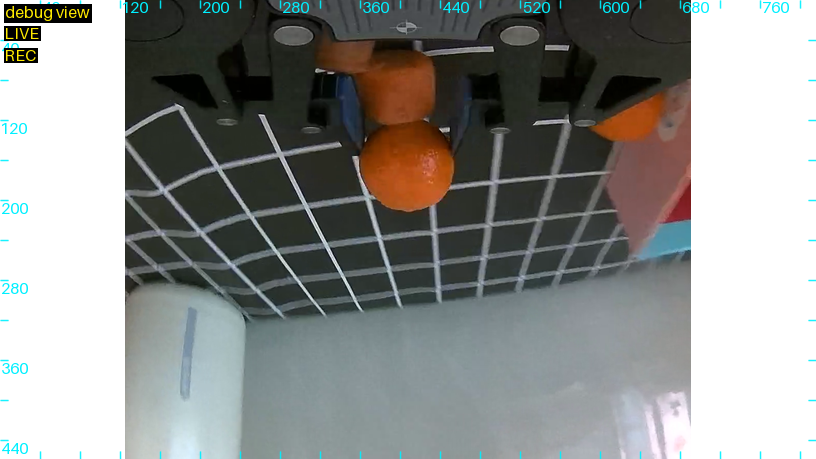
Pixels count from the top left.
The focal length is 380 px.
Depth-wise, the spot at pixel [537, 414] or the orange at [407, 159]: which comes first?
The orange at [407, 159].
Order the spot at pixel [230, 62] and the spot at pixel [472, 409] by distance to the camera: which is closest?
The spot at pixel [230, 62].
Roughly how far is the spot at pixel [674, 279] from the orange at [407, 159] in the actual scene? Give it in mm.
436 millimeters.
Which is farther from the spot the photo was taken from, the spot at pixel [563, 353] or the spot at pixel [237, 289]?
The spot at pixel [563, 353].
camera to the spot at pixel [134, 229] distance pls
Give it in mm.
233 millimeters.
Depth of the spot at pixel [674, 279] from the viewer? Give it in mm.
398 millimeters.
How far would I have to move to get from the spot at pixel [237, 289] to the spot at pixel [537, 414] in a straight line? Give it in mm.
311 millimeters.
